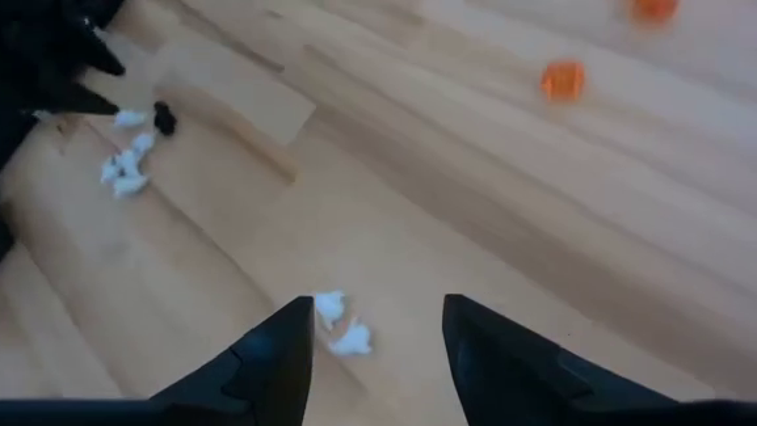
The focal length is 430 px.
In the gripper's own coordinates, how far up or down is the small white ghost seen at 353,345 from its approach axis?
The up/down offset of the small white ghost seen at 353,345 from the tool axis, in the gripper's own frame, is 97 millimeters down.

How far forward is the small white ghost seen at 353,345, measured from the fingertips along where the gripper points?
The small white ghost seen at 353,345 is 126 millimeters ahead.

